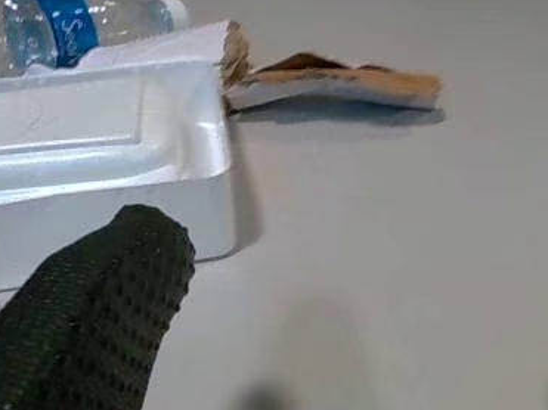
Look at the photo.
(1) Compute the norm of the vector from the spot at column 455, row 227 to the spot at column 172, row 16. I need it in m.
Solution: 0.222 metres
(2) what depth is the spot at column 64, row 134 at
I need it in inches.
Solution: 8.1 inches
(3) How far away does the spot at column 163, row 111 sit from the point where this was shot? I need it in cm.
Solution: 22.5 centimetres
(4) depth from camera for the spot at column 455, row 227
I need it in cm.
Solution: 20.3 centimetres
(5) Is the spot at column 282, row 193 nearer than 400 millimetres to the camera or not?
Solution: yes
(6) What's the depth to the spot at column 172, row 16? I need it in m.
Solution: 0.347 metres
